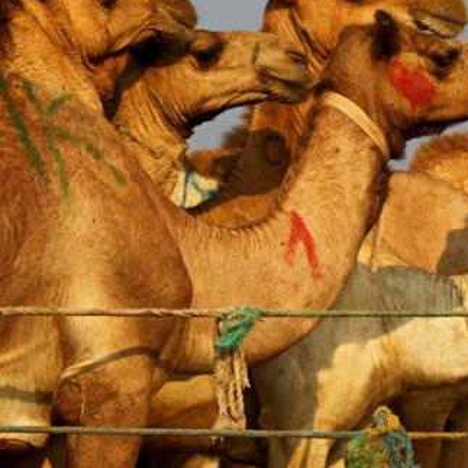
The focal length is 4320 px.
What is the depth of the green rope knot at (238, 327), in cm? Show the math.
Edge pixels: (251, 306), (218, 352)
True span ~ 17.3 cm
Span in the image = sqrt((251 - 218)**2 + (352 - 306)**2) = 57 px
Distance from the camera = focal length * true span / span in the image = 4320 * 17.3 / 57 = 1311.2 cm
